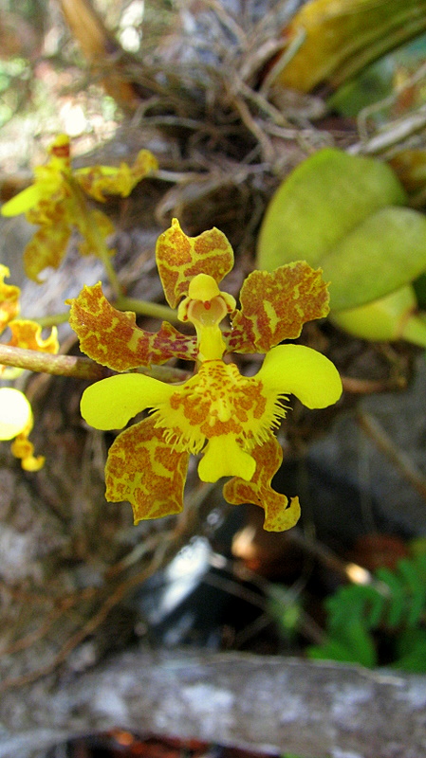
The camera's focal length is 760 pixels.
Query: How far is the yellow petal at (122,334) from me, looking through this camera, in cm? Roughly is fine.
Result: It's about 7 centimeters away.
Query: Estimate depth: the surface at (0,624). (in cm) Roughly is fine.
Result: It's about 12 centimeters away.
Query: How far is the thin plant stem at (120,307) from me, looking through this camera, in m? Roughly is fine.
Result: The camera is 0.10 meters from the thin plant stem at (120,307).
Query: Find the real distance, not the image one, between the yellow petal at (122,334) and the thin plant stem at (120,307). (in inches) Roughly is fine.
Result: I'd say 1 inch.
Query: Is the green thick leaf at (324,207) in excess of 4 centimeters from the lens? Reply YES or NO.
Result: YES.
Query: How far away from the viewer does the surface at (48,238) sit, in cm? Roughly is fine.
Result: Approximately 10 centimeters.
